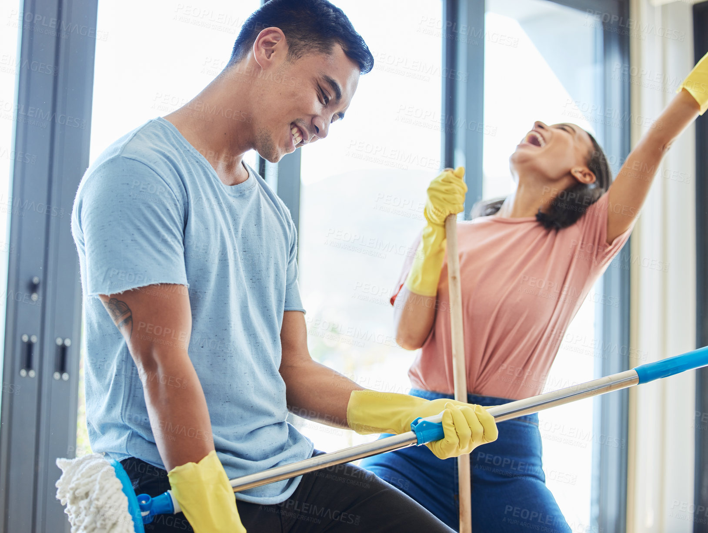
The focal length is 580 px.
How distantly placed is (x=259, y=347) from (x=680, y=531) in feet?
7.07

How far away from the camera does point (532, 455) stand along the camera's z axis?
4.57 feet

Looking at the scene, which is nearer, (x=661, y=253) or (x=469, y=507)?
(x=469, y=507)

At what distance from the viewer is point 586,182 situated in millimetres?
1644

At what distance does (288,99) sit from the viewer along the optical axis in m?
1.01

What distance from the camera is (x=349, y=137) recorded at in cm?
185

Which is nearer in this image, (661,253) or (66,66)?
(66,66)

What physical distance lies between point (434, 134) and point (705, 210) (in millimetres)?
1236

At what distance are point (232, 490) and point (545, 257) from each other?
1112mm

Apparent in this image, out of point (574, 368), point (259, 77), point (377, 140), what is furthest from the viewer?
point (574, 368)

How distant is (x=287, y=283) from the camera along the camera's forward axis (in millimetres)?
1122

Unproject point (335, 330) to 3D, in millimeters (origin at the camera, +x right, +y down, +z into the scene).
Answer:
(-60, 204, 1839)

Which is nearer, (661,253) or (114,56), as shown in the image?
(114,56)

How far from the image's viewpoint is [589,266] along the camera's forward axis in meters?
1.55

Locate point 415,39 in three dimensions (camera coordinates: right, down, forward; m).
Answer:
(0.21, -0.78, 1.99)

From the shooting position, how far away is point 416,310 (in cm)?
151

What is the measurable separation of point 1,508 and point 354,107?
144 centimetres

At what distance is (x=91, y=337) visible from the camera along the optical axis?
34.0 inches

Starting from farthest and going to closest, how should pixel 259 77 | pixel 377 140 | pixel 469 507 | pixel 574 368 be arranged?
1. pixel 574 368
2. pixel 377 140
3. pixel 469 507
4. pixel 259 77

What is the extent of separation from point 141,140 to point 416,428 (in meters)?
0.62

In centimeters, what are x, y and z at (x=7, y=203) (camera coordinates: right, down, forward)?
(-82, -15, 136)

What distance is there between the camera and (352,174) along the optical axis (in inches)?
73.7

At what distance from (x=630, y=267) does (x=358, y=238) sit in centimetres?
119
